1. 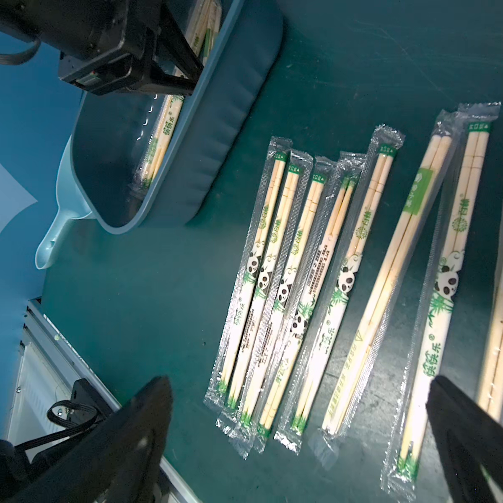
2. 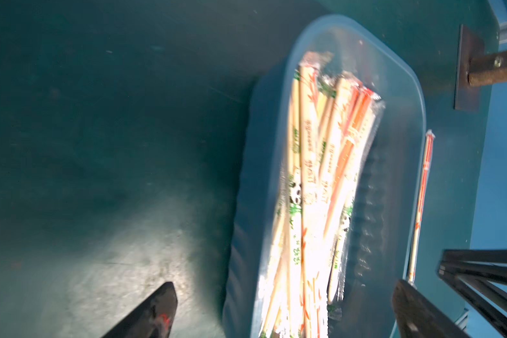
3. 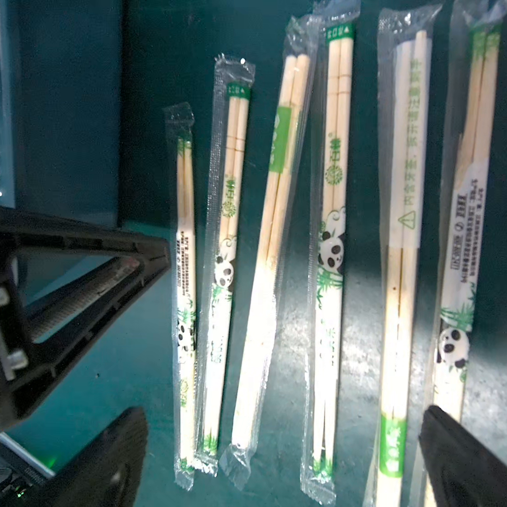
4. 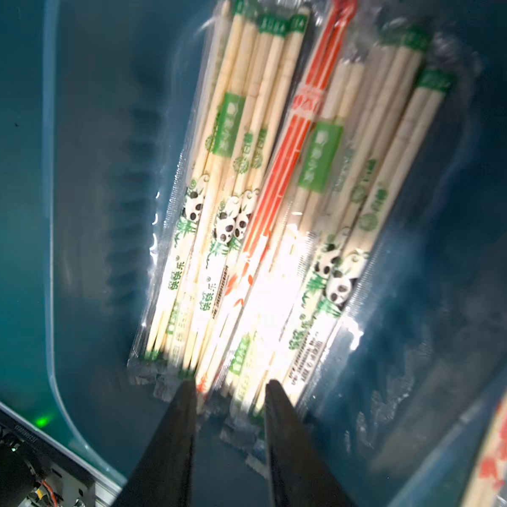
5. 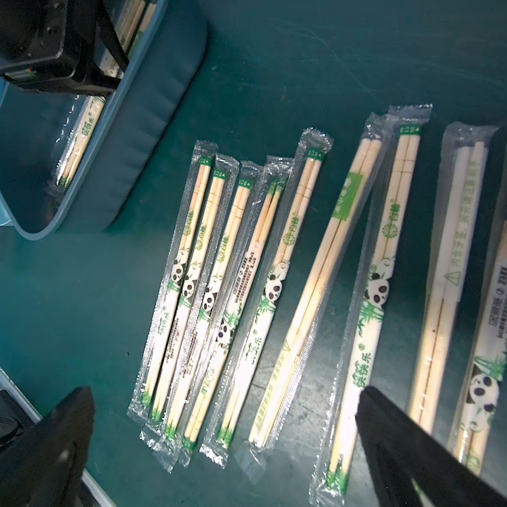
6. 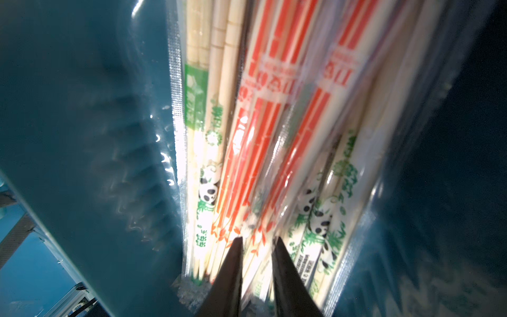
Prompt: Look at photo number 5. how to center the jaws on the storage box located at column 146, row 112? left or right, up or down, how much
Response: left: 60 millimetres / up: 75 millimetres

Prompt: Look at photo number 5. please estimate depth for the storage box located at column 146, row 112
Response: approx. 232 millimetres

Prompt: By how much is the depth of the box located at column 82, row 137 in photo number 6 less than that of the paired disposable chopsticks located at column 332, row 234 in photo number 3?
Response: 60 millimetres

